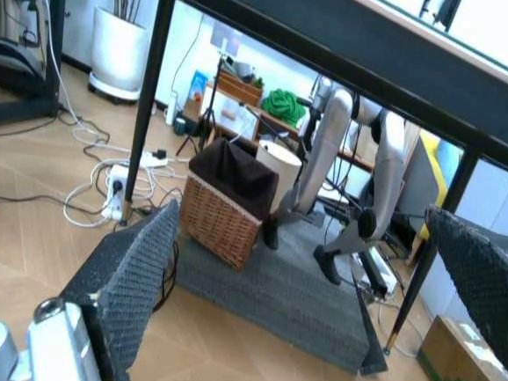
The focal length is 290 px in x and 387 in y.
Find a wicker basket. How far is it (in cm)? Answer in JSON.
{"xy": [212, 217], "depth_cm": 105.9}
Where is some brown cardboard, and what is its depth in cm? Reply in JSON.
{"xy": [458, 371], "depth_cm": 113.1}
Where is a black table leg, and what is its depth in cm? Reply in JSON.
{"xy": [153, 76], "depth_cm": 98.8}
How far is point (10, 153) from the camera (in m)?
1.281
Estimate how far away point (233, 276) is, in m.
1.057
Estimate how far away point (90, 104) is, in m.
2.091
